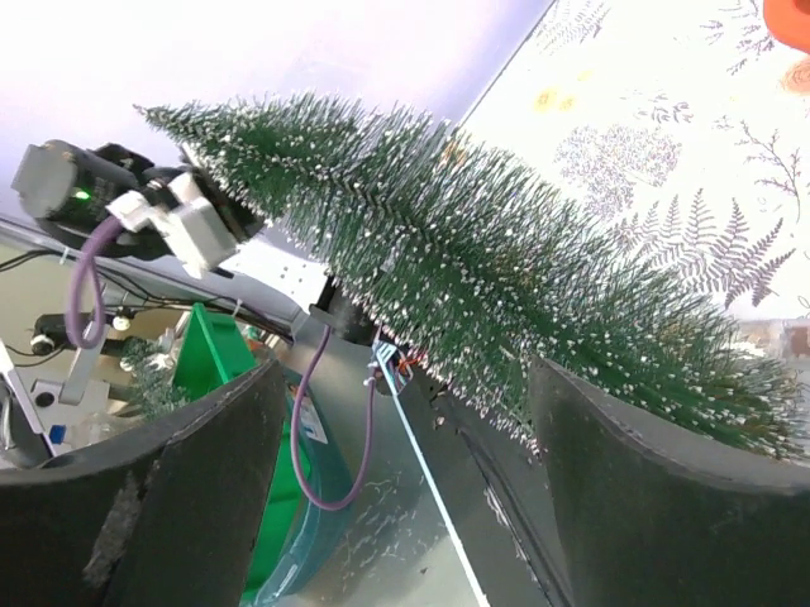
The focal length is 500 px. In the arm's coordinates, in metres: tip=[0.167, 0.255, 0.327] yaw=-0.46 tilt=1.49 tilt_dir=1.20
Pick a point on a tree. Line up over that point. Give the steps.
Tree: at (499, 277)
Going straight down, the gripper lands at: (748, 511)
Error right in the picture: about 0.001 m
Error up in the picture: about 0.064 m
Picture right, in the arm's axes = (cos(yaw), sin(yaw)) = (cos(-0.46), sin(-0.46)) = (0.896, -0.444)
Picture up, in the arm's axes = (-sin(yaw), cos(yaw)) = (0.444, 0.896)
Move = error right * picture right + error up * picture up = 0.001 * (0.896, -0.444) + 0.064 * (0.444, 0.896) = (0.029, 0.057) m
Goal = tip + move = (0.167, 0.255) + (0.029, 0.057) = (0.196, 0.312) m
Length of the move = sqrt(0.029^2 + 0.057^2) = 0.064 m
Lined up before the move (within 0.02 m)? 0.064 >= 0.02, so no
